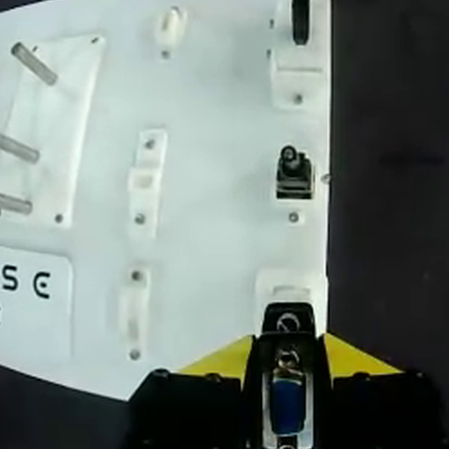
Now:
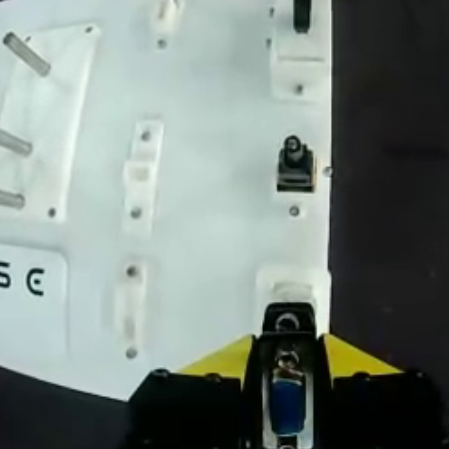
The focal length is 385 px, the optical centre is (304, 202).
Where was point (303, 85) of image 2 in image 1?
[302, 95]
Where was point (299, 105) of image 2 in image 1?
[298, 115]
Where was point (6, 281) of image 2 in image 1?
[13, 284]
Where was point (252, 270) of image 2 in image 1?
[252, 275]
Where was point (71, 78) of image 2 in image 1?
[77, 88]
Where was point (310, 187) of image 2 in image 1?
[308, 194]
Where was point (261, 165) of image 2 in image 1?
[261, 173]
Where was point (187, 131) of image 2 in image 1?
[190, 139]
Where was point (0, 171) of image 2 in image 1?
[8, 177]
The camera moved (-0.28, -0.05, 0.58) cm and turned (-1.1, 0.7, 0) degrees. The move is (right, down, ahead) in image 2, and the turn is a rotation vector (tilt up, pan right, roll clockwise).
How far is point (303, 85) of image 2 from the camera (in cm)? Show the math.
Match in image 1: (302, 95)
Lens distortion: small
Corrected for the turn = (302, 95) rotated by (1.1, -0.7, 0) degrees = (297, 87)
Disparity in x = 297 − 303 = -6 px, too small to triangulate
Depth by eye ≈ 18.9 cm
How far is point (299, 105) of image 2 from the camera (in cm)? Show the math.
Match in image 1: (298, 115)
Lens distortion: small
Corrected for the turn = (298, 115) rotated by (1.1, -0.7, 0) degrees = (293, 107)
Disparity in x = 293 − 299 = -6 px, too small to triangulate
Depth by eye ≈ 19.1 cm
